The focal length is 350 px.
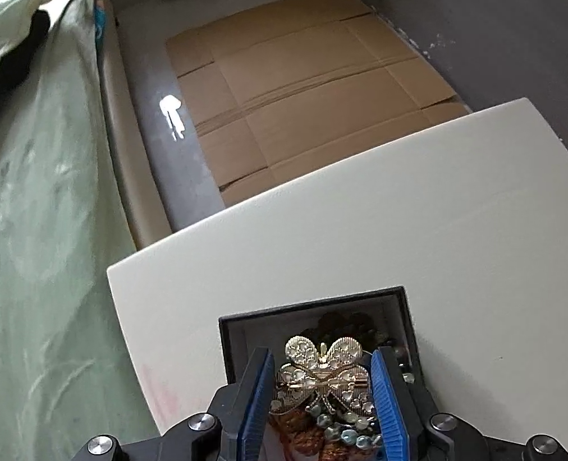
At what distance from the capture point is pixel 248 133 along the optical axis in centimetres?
82.1

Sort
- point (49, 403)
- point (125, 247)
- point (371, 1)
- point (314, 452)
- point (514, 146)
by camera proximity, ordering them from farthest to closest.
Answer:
point (371, 1)
point (125, 247)
point (514, 146)
point (49, 403)
point (314, 452)

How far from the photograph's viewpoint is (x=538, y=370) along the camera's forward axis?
0.629 feet

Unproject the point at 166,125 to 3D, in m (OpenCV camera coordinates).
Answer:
(-0.318, -0.287, 0.867)

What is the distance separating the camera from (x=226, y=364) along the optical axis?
17.0 cm

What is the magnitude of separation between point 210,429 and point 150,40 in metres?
1.30

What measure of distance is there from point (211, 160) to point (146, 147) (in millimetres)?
204

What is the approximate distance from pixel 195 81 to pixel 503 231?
918 mm

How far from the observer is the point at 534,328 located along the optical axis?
20.4 cm

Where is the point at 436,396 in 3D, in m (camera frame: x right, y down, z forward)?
(0.102, 0.112, 0.198)

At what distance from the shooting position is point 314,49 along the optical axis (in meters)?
0.91

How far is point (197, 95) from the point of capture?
2.931 feet

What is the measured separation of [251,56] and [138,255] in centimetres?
86.0

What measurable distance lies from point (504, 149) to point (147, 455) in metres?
0.33

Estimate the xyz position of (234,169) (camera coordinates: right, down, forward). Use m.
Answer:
(-0.116, -0.143, 0.788)

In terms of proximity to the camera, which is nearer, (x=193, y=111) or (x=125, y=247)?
(x=125, y=247)

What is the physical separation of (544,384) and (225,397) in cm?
24.3

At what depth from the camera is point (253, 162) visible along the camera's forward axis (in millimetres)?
788

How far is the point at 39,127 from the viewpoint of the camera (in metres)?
0.34

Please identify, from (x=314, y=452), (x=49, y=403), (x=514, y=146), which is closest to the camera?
(x=314, y=452)

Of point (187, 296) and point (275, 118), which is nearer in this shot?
point (187, 296)

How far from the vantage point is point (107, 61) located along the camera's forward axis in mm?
645

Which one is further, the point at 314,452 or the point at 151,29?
the point at 151,29
